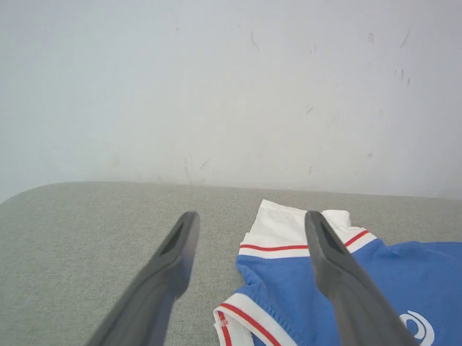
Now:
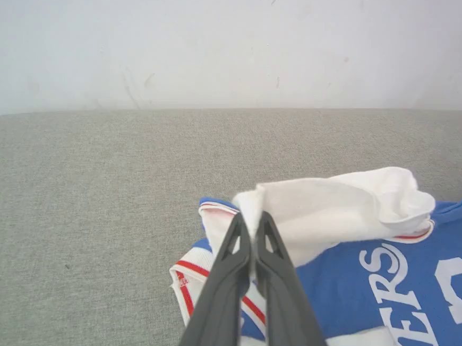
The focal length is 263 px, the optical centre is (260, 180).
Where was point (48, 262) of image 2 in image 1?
[114, 294]
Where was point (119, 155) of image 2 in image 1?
[177, 217]
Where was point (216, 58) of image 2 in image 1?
[260, 149]
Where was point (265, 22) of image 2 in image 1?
[301, 123]
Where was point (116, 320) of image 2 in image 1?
out of view
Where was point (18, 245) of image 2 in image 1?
[92, 278]
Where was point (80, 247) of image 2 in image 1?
hidden
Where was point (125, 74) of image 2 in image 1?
[186, 158]
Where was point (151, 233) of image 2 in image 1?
[199, 280]
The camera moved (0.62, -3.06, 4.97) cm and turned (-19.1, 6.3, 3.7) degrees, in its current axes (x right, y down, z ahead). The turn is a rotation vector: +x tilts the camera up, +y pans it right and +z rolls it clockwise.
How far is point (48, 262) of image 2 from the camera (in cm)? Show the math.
Same point in image 1: (114, 294)
Lens distortion: too large to triangulate
Depth by eye: about 19.8 cm
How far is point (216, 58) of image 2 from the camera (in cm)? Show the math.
Same point in image 1: (260, 149)
Lens distortion: small
Corrected for the turn = (260, 149) rotated by (19.1, -6.3, -3.7) degrees = (224, 53)
Shift in x = 224 - 216 = 8 px, too small to triangulate
Depth by eye: about 44.5 cm
